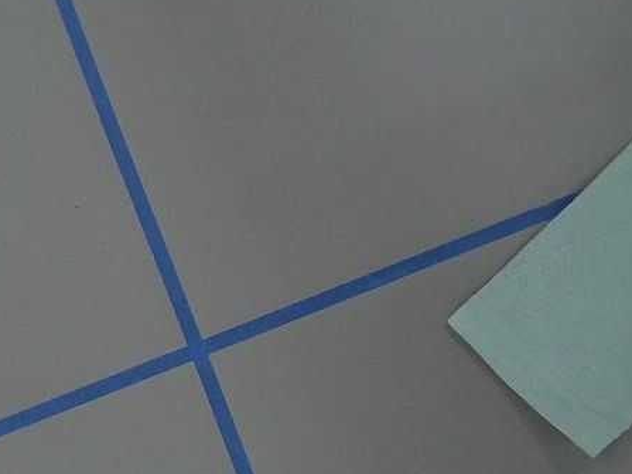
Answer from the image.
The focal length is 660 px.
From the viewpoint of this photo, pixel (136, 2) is 43.1 centimetres away.
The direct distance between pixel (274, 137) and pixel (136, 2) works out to 12.7 centimetres.
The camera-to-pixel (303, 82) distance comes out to 42.8 centimetres.
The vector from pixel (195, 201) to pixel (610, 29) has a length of 28.6 centimetres.
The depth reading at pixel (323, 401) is 40.6 centimetres.
